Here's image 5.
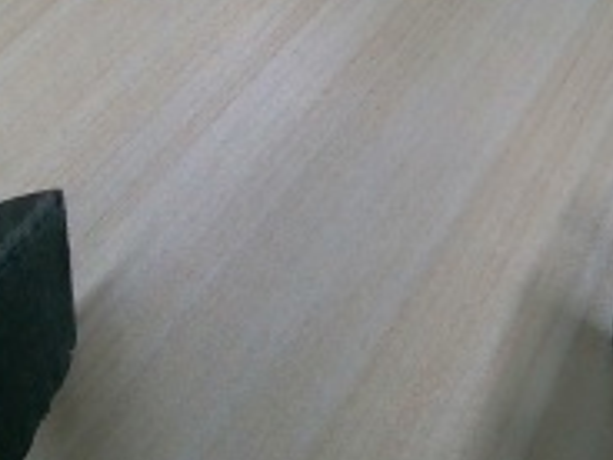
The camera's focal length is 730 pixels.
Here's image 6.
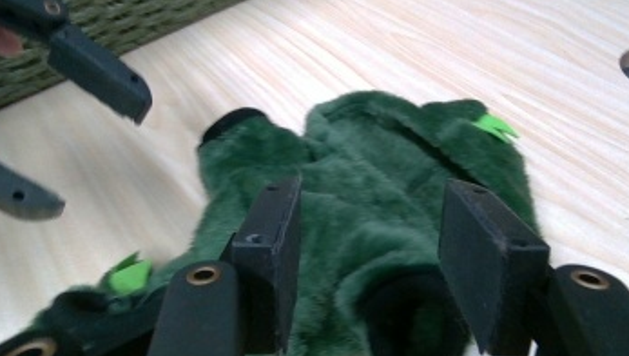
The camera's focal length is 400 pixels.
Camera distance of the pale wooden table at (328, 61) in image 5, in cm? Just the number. 12.6
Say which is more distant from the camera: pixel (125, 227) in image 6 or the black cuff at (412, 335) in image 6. pixel (125, 227) in image 6
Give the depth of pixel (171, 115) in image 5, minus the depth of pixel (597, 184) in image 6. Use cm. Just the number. -9.2
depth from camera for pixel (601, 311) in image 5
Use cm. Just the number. 10.8
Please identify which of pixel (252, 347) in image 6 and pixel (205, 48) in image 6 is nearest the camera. pixel (252, 347) in image 6
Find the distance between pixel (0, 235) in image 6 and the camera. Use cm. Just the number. 23.5
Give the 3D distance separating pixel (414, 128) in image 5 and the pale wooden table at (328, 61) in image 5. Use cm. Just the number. 2.0
